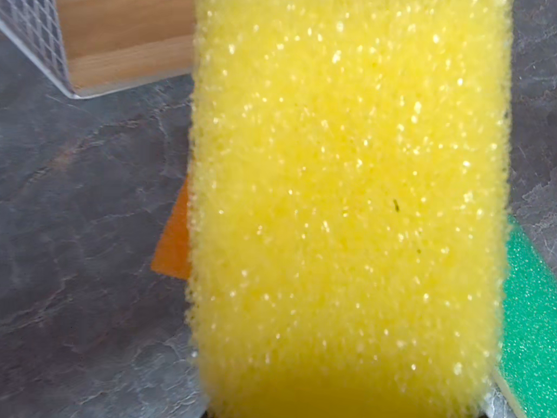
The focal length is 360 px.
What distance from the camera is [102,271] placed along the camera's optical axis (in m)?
0.25

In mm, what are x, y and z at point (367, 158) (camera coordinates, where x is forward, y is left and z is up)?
(74, -19, 10)

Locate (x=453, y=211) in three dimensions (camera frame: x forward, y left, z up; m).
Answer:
(0.072, -0.037, -0.001)

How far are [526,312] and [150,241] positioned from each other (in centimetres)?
24.4

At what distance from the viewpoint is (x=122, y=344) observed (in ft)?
0.78

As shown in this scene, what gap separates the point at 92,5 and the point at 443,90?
0.907 feet

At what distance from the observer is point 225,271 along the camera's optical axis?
78 millimetres

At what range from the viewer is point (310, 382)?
7.6 centimetres

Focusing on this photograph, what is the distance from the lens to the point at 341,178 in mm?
75

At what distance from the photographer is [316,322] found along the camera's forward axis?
0.08m

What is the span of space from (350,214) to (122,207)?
0.697 ft

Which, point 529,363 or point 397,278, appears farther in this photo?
point 529,363

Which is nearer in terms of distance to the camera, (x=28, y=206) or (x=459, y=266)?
(x=459, y=266)

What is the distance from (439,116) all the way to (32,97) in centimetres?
28.4

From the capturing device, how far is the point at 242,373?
0.256 feet

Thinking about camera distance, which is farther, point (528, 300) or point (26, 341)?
point (26, 341)

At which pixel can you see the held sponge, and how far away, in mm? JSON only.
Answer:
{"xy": [349, 177], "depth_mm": 74}

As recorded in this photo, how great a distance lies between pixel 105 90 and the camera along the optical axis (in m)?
0.26
